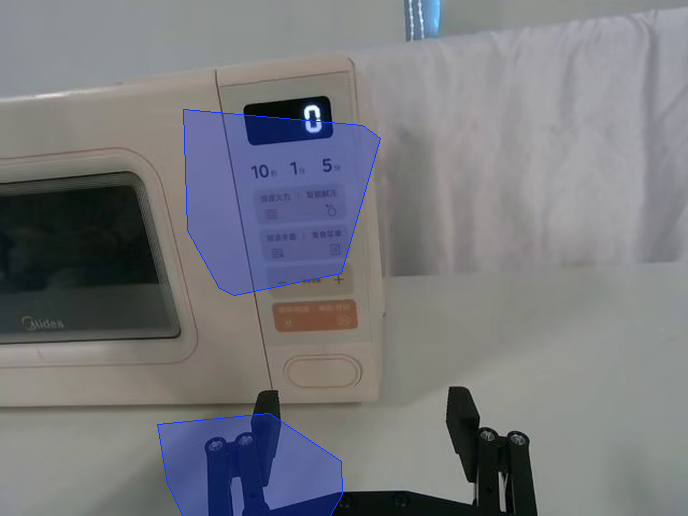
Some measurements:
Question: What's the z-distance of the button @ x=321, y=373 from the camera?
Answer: 0.31 meters.

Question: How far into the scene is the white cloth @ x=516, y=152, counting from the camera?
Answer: 0.59 meters.

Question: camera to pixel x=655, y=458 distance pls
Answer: 0.26 meters.

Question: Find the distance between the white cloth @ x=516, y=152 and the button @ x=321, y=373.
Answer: 0.45 meters.

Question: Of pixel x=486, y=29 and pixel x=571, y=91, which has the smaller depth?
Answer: Pixel x=571, y=91.

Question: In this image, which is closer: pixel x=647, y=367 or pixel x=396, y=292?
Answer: Pixel x=647, y=367.

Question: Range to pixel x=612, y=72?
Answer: 0.54 meters.

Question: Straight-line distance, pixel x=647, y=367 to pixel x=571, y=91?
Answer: 0.38 meters.

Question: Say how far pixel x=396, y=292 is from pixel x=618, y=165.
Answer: 0.36 meters.

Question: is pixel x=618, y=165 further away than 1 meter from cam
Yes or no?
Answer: No.

